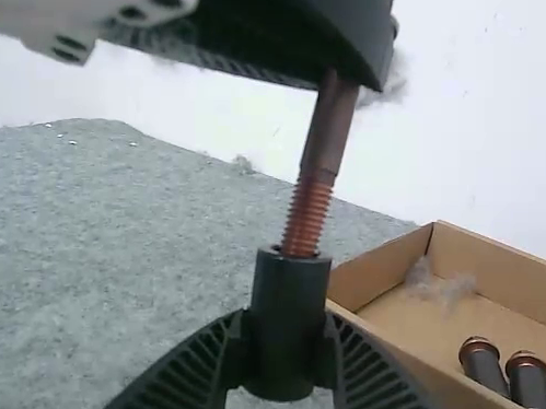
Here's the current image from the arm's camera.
The estimated depth of the black sleeve at (285, 312) from the camera is eleven centimetres.
Looking at the spot at (335, 224) and the spot at (167, 278), the one further back is the spot at (335, 224).
In this image, the depth of the spot at (509, 261) is roughly thirty-five centimetres.
The z-distance from the camera to the spot at (373, 114) is fifty-one centimetres.
From where the picture was taken, the spot at (22, 314) is about twenty-nine centimetres away.
The camera is separated from the spot at (205, 240) by forty centimetres.
